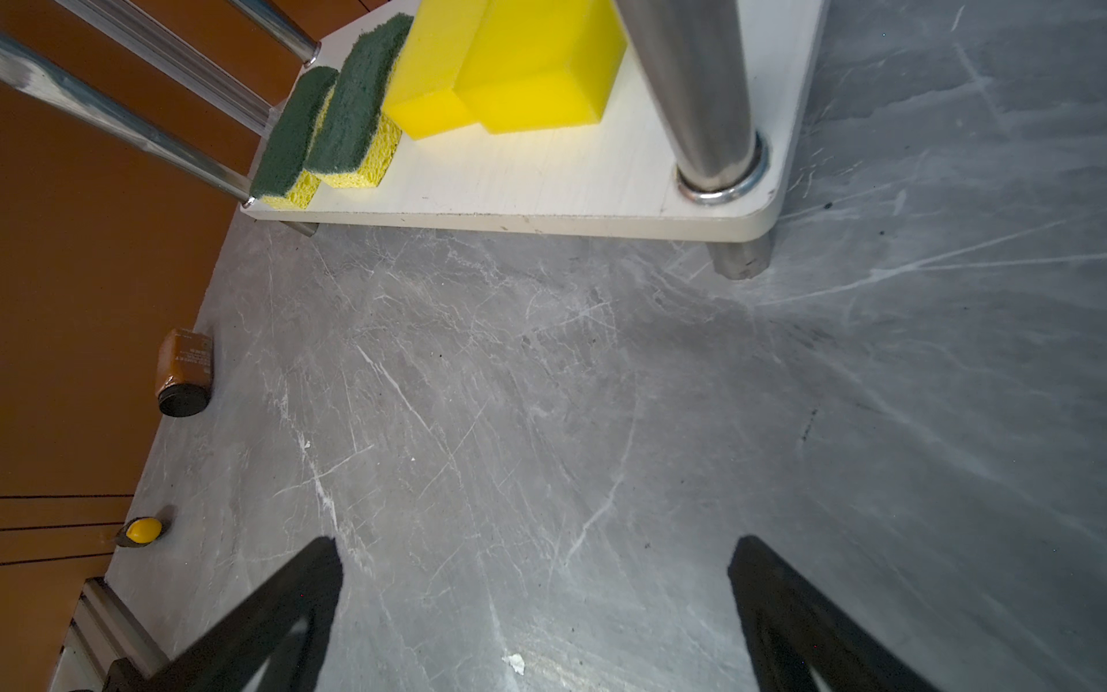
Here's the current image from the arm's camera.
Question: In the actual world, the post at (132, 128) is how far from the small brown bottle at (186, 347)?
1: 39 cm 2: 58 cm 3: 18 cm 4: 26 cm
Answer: 4

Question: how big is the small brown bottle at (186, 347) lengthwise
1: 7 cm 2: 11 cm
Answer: 2

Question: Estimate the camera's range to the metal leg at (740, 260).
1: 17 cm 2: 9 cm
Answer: 1

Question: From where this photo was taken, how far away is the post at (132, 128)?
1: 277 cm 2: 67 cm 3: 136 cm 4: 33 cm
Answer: 4

